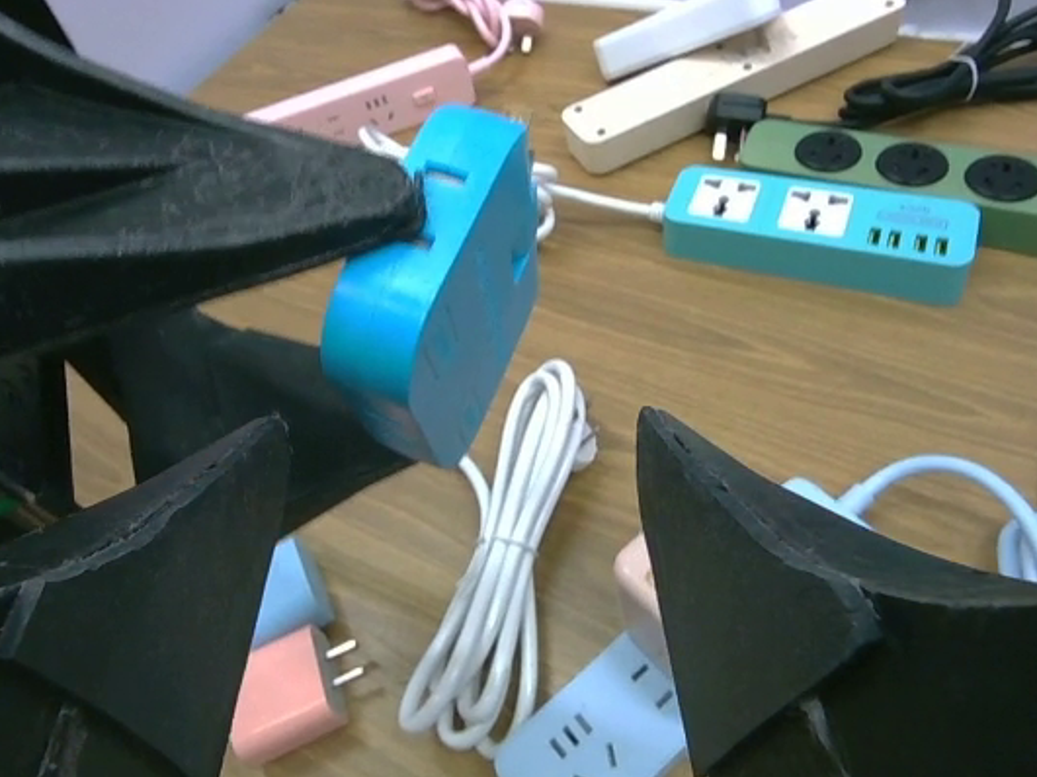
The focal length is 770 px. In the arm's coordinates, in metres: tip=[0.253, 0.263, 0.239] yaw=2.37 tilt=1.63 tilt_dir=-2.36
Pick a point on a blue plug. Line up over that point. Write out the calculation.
Blue plug: pixel (428, 313)
Going straight down, the gripper lands at: (459, 433)
Error right in the image ≈ 0.005 m, ignoring height (the point only appears left of the landing spot because of the viewpoint)
Error up in the image ≈ -0.004 m
Image right, in the arm's axes = (cos(yaw), sin(yaw)) = (cos(2.37), sin(2.37)) = (-0.717, 0.697)
Image up, in the arm's axes = (-sin(yaw), cos(yaw)) = (-0.697, -0.717)
Move = error right × image right + error up × image up = 0.005 × (-0.717, 0.697) + (-0.004) × (-0.697, -0.717) = (-0.001, 0.006) m
Target = tip + move = (0.253, 0.263) + (-0.001, 0.006) = (0.252, 0.269) m
Distance to move = √((-0.001)² + 0.006²) = 0.006 m
Already lined up (within 0.02 m)? 0.006 < 0.02, so yes
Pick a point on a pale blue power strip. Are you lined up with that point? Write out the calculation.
Pale blue power strip: pixel (905, 245)
Going straight down, the gripper lands at: (459, 433)
Error right in the image ≈ 0.183 m
Error up in the image ≈ 0.215 m
Image right, in the arm's axes = (cos(yaw), sin(yaw)) = (cos(2.37), sin(2.37)) = (-0.717, 0.697)
Image up, in the arm's axes = (-sin(yaw), cos(yaw)) = (-0.697, -0.717)
Move = error right × image right + error up × image up = 0.183 × (-0.717, 0.697) + 0.215 × (-0.697, -0.717) = (-0.281, -0.027) m
Target = tip + move = (0.253, 0.263) + (-0.281, -0.027) = (-0.028, 0.236) m
Distance to move = √((-0.281)² + (-0.027)²) = 0.282 m
Lined up (within 0.02 m)? 0.282 ≥ 0.02, so no
